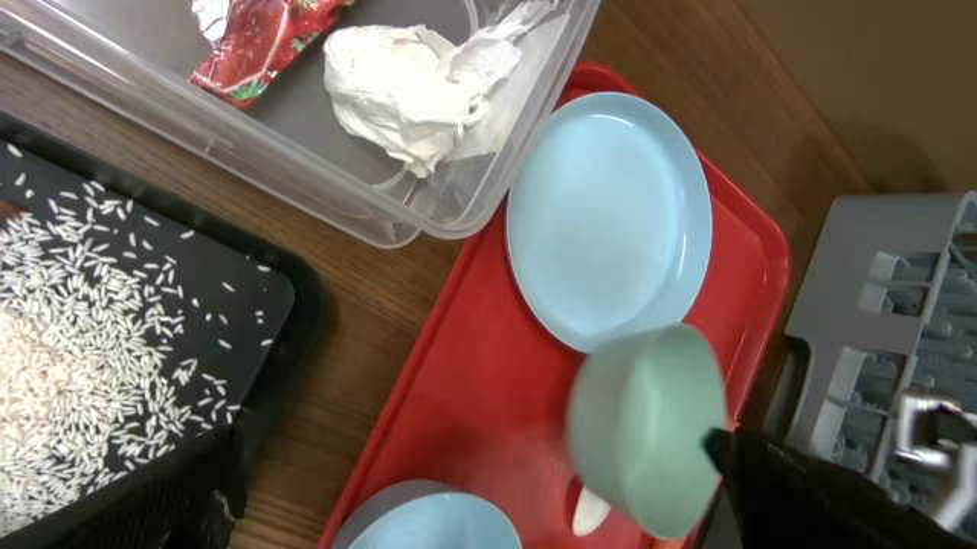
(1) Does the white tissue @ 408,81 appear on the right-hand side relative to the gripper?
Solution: No.
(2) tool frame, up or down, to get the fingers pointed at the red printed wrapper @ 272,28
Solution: Up.
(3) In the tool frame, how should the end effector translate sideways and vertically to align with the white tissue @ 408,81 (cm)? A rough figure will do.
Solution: 4 cm left, 5 cm up.
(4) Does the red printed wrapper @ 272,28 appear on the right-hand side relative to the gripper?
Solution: No.
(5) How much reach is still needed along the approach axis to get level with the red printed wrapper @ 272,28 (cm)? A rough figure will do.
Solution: ~21 cm.
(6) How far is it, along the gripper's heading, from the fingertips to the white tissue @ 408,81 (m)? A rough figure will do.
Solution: ~0.19 m.
